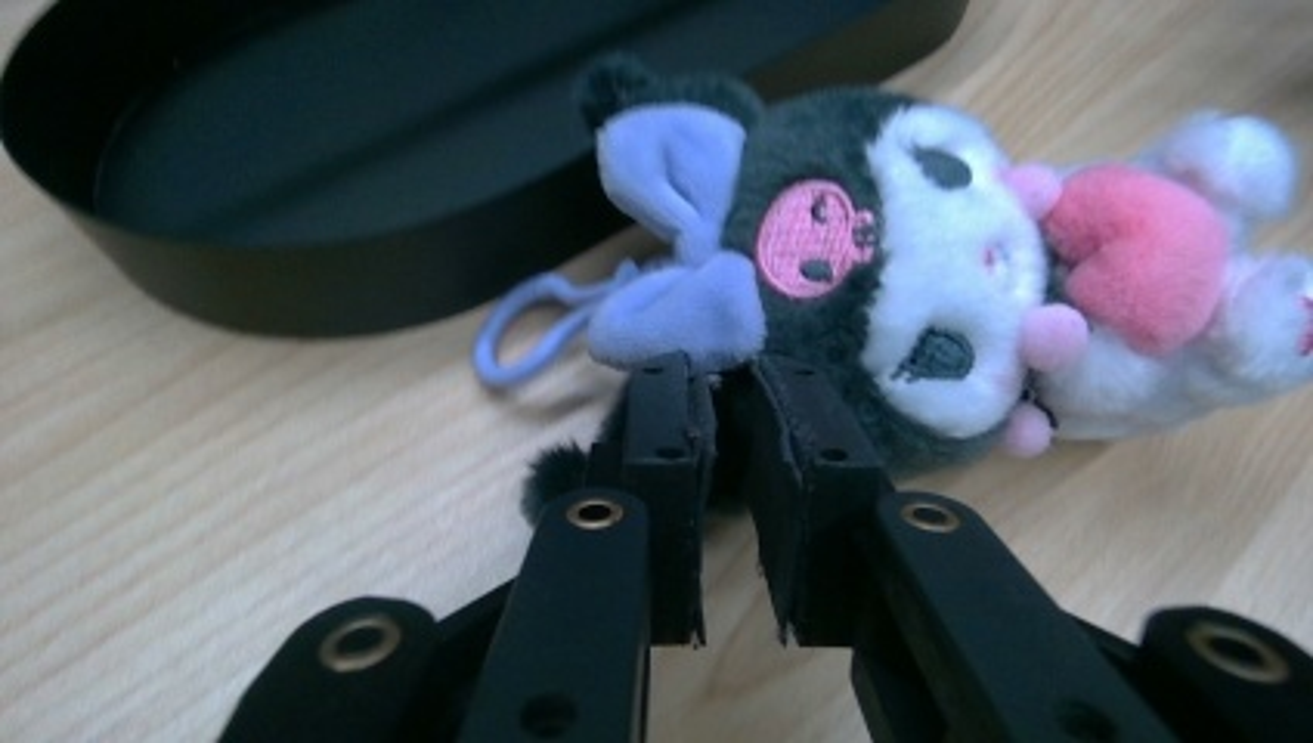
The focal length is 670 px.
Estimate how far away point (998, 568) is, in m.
0.062
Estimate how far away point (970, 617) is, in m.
0.056
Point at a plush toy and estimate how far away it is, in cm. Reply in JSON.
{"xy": [1196, 304], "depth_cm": 8.8}
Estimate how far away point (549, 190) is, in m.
0.144
